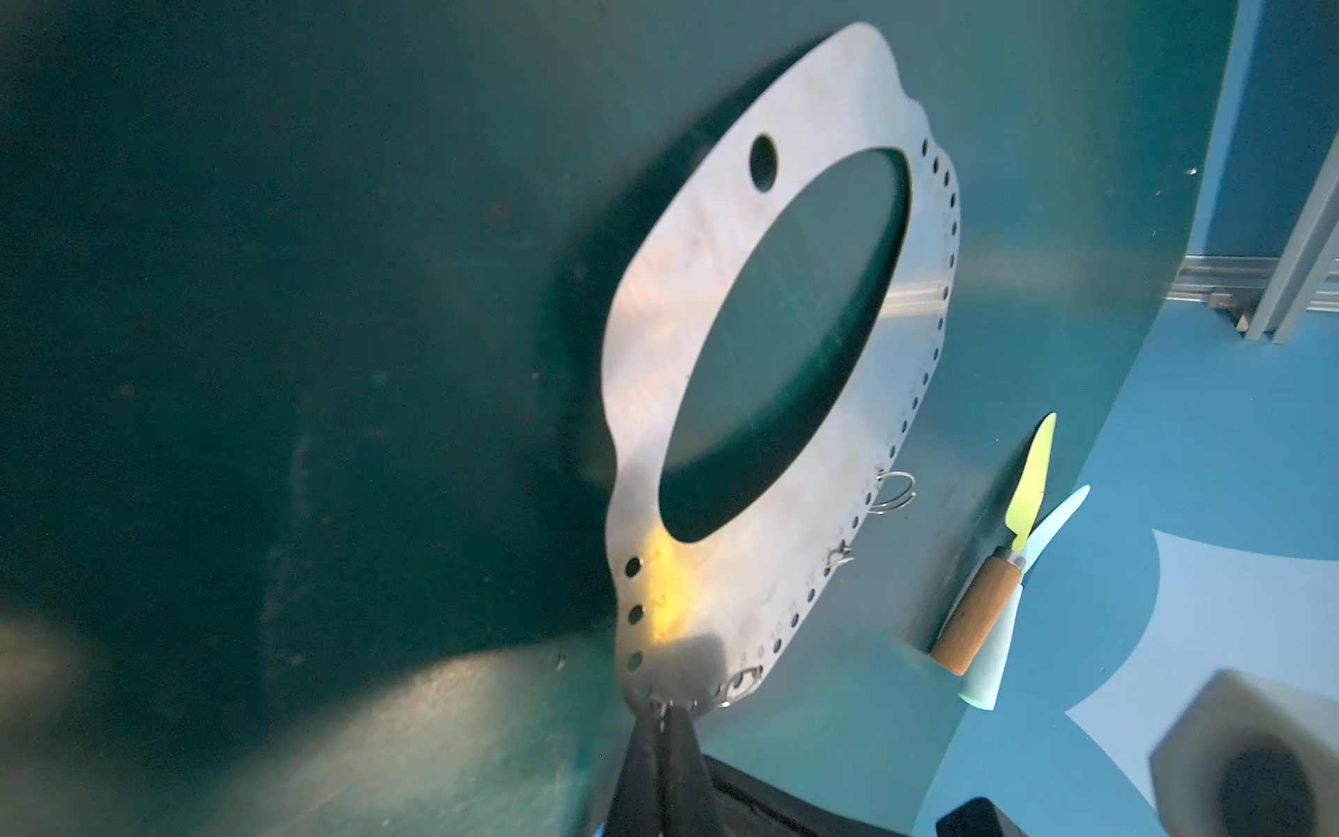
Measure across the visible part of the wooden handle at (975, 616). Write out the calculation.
Real size ~ 7.9 cm
Edge pixels: (945, 667), (1008, 560)
Size in pixels = sqrt((1008 - 945)**2 + (667 - 560)**2) = 124 px
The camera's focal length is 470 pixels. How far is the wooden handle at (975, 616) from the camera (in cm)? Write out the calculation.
Distance from the camera = focal length * real size / size in pixels = 470 * 7.9 / 124 = 29.9 cm
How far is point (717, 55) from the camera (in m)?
0.082
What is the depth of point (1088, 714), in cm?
50.2
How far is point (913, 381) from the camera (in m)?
0.166
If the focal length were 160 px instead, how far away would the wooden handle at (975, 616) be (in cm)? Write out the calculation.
Distance from the camera = focal length * real size / size in pixels = 160 * 7.9 / 124 = 10.2 cm
